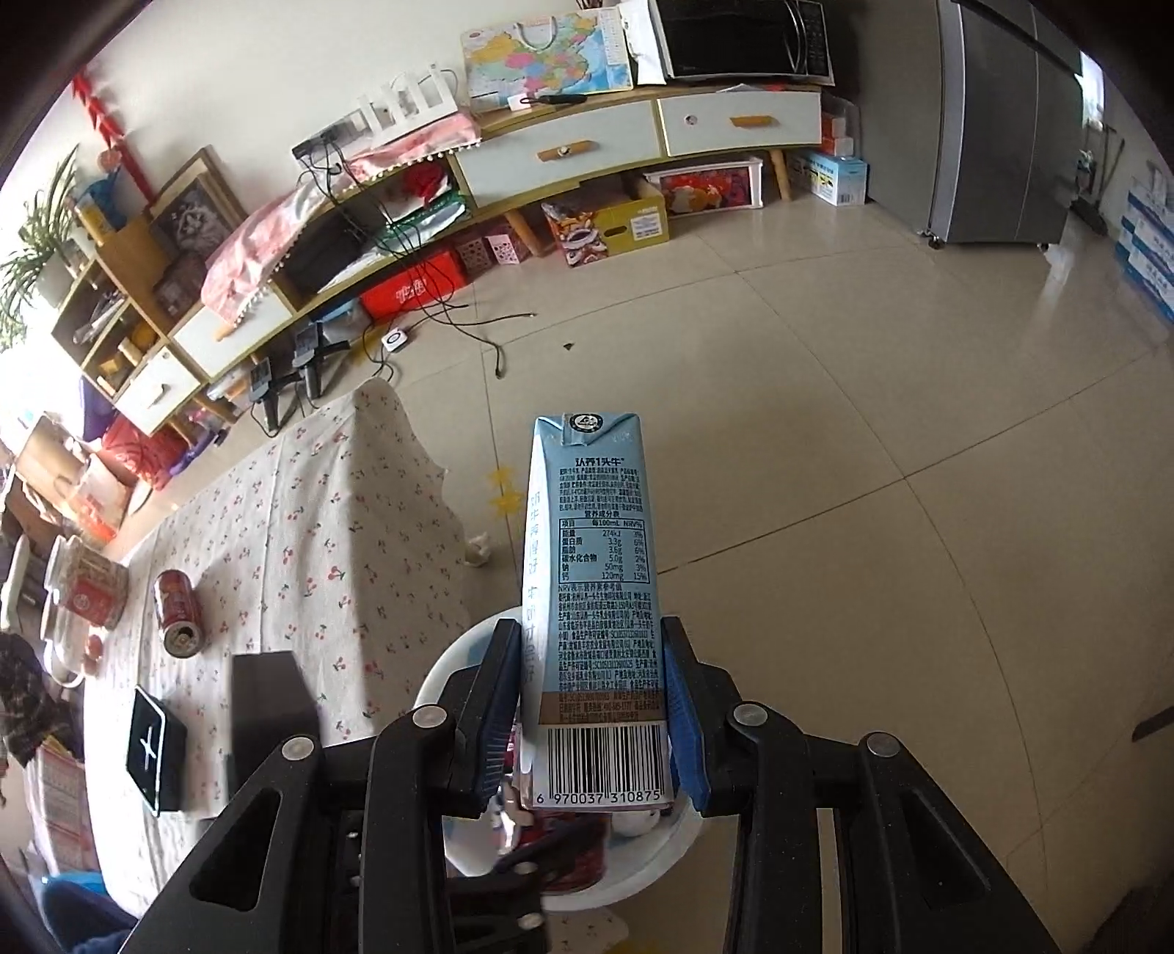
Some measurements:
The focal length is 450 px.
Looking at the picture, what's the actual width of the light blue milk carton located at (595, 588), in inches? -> 1.3 inches
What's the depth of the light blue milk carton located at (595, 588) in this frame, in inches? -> 4.3 inches
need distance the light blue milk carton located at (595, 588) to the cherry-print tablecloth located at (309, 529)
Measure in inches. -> 13.4 inches
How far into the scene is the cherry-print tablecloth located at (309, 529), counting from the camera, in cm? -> 34.3 centimeters
